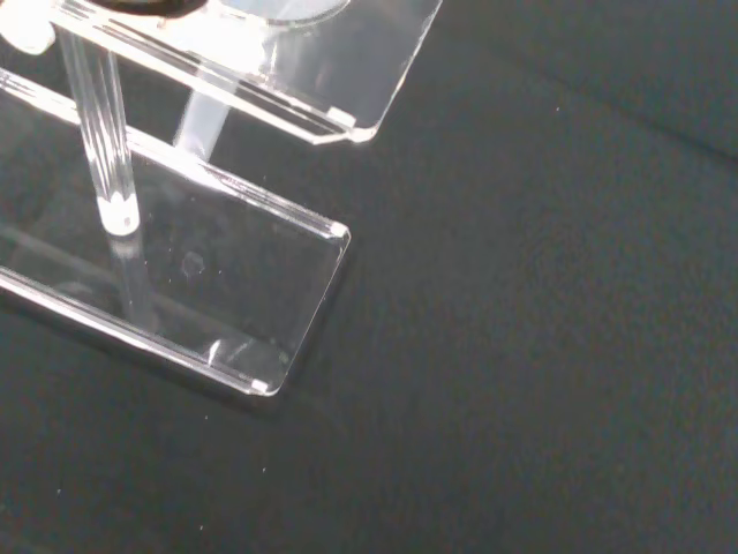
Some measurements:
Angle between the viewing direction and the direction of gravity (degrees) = 28°
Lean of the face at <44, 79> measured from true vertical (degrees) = 90°
